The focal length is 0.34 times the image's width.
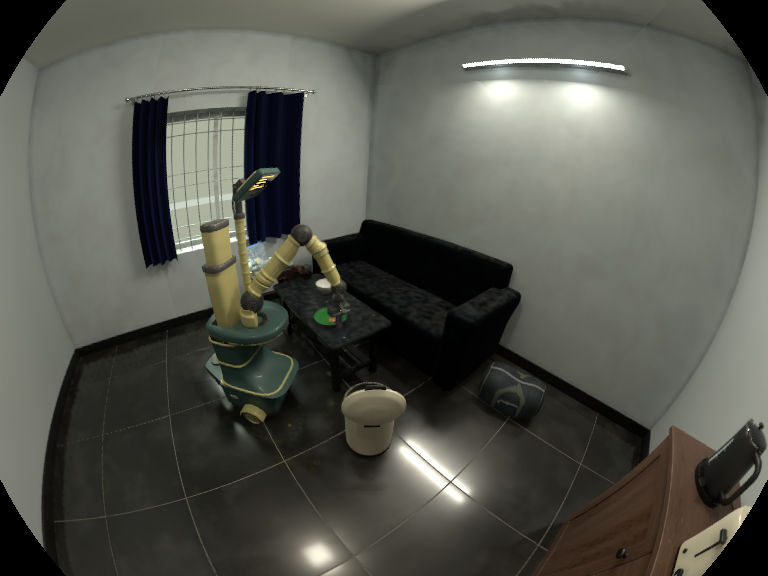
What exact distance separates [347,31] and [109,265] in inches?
114.75

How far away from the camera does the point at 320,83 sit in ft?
6.223

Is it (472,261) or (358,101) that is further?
(358,101)

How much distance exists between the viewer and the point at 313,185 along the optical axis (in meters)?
2.354

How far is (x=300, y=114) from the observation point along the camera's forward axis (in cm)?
181.3

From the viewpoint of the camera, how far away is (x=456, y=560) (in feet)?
2.054

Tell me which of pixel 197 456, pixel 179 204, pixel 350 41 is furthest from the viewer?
pixel 179 204

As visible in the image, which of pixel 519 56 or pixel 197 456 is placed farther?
pixel 519 56

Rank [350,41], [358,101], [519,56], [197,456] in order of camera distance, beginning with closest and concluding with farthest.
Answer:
[197,456]
[519,56]
[350,41]
[358,101]

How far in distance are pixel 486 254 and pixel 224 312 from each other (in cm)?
177.7

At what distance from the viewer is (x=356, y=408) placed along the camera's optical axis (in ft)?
2.856

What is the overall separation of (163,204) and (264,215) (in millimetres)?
940

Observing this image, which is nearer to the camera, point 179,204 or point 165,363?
point 165,363

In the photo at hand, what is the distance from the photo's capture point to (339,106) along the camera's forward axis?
213.5 centimetres

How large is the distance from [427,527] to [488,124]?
8.037 ft

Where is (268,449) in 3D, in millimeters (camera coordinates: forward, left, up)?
(1098, 617, -863)

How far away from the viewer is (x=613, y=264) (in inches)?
44.57

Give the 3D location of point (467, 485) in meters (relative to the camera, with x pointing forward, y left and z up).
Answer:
(0.987, -0.420, -0.993)

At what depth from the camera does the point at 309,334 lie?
72.69 inches

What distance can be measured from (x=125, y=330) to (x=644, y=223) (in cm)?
401.5

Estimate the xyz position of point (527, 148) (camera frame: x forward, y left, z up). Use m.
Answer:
(1.373, -0.963, 0.936)

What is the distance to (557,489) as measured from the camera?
2.847ft

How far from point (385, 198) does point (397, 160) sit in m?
0.429
